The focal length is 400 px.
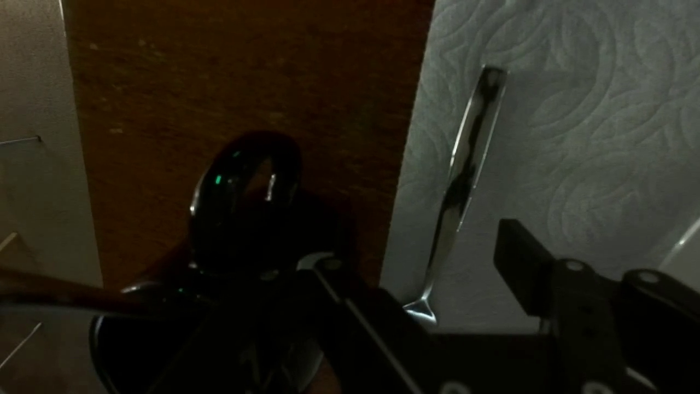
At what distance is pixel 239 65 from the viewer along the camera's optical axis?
197mm

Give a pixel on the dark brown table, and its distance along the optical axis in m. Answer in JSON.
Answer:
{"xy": [245, 71], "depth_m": 0.197}

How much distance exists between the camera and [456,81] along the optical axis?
0.174 metres

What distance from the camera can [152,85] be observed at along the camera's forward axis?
0.213 metres

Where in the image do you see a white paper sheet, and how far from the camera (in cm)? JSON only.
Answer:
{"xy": [580, 163], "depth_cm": 17.3}

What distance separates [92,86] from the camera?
0.222 meters

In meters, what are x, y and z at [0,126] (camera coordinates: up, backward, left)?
(0.112, -0.628, 0.550)

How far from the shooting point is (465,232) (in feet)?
0.654

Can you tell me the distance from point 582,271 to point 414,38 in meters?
0.113

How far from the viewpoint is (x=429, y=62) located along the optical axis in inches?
6.83

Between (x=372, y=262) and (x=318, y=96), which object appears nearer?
(x=318, y=96)

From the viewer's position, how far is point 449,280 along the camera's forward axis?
0.695 feet

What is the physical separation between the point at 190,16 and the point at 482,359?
0.636 ft

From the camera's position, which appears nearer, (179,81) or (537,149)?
(537,149)

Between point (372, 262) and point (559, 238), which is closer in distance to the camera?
point (559, 238)

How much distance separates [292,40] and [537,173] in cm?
12.7

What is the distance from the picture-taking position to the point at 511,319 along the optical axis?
21.1 centimetres

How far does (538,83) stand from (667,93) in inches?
1.82

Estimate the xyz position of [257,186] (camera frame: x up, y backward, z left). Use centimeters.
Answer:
(0.6, -21.5, 5.1)

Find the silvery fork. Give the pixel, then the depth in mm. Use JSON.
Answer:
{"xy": [474, 148], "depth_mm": 182}
